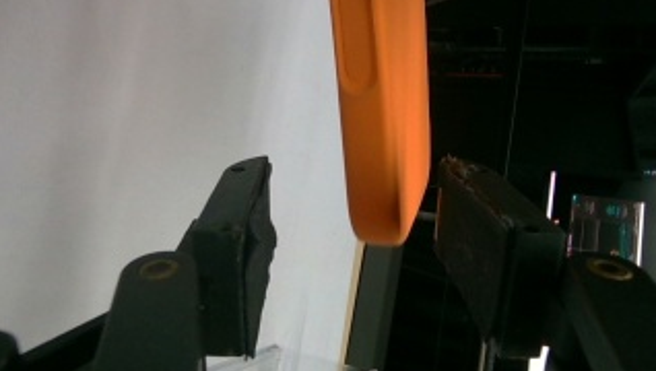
Could you figure out which of the case at pixel (382,95) and the point at (607,194) is farther away? Return JSON.
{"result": "point at (607,194)"}
What is the Euclidean distance between the case at pixel (382,95) and the point at (3,54) (mm)? Return JSON.
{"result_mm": 120}
Tell me the distance from the camera to the point at (314,60). Give it in mm. Return JSON.
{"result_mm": 323}
The point at (302,163) further away than the point at (440,351)? Return JSON.
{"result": false}
Estimate the distance between the camera and the point at (465,277). Give it in mm. Return JSON.
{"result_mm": 90}
Measure the point at (473,225) to the point at (314,60), straight line. Give it in mm. Return JSON.
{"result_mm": 261}
What's the distance from my viewpoint to the point at (473,225) (mm)? Return JSON.
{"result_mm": 85}
